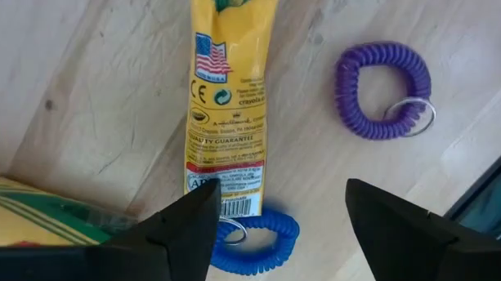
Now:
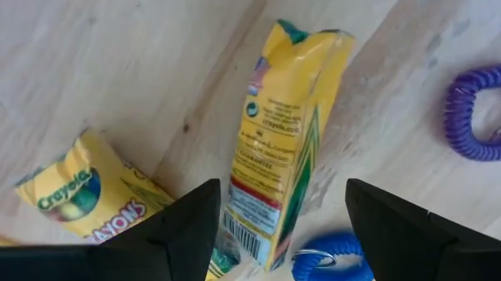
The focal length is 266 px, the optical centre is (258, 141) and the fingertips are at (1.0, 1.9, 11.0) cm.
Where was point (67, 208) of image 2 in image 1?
out of view
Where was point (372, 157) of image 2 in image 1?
[272, 137]
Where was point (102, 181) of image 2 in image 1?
out of view
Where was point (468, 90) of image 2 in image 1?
[352, 66]
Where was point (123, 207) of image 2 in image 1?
out of view
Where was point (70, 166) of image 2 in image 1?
out of view
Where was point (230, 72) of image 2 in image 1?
[96, 40]
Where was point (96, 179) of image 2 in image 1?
out of view
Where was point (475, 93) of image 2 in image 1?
[358, 69]
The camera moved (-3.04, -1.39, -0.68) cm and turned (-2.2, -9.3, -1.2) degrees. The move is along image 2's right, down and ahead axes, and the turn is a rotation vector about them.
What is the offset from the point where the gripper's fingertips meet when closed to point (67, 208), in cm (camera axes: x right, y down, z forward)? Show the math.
In image 1: out of view, so can't triangulate
Depth by eye: about 10.2 cm
Right of the camera = (x - centre x) * depth / focal length = (67 - 258) * 10.2 / 266 = -7.3 cm
Down from the camera = (y - centre y) * depth / focal length = (208 - 141) * 10.2 / 266 = 2.6 cm
Offset = (right, down, depth) - fingertips = (-7.3, 2.6, 10.2) - (1.0, 1.9, 11.0) = (-8.3, 0.7, -0.8) cm
Between the fingers? no
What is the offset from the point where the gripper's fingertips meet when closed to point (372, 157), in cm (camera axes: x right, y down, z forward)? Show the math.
In image 1: (272, 137)
Lens distortion: small
Without the rotation = (272, 137) rotated by (2.2, 9.3, 1.2) degrees = (316, 127)
Disparity in x = 316 - 372 = -56 px
Pixels from centre = 316 - 258 = 58 px
Depth = (focal length * move right - pixels from centre * move ahead) / disparity = (266 * (-3.04) - 58 * (-0.68)) / (-56) = (-808.64 - (-39.44)) / (-56) = -769.2 / (-56) = 13.7 cm
Right of the camera = (x - centre x) * depth / focal length = (372 - 258) * 13.7 / 266 = 5.9 cm
Down from the camera = (y - centre y) * depth / focal length = (157 - 141) * 13.7 / 266 = 0.8 cm
Offset = (right, down, depth) - fingertips = (5.9, 0.8, 13.7) - (1.0, 1.9, 11.0) = (4.9, -1.1, 2.7) cm
Between the fingers? no
